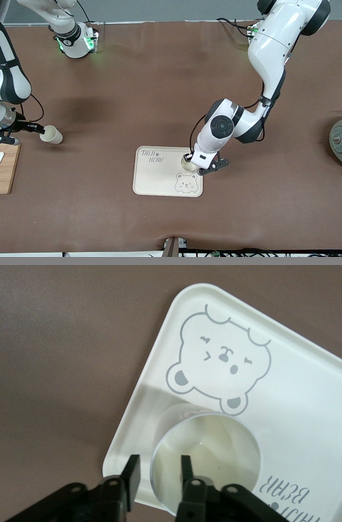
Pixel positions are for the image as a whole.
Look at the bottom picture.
How far left/right, up/down and in/out from the fingertips is the tray at 300,415?
1) left 15.1 cm, up 3.5 cm, forward 6.6 cm 2) left 15.1 cm, down 3.5 cm, forward 6.6 cm 3) right 15.1 cm, down 3.5 cm, forward 6.6 cm 4) right 15.1 cm, up 3.5 cm, forward 6.6 cm
Answer: 4)
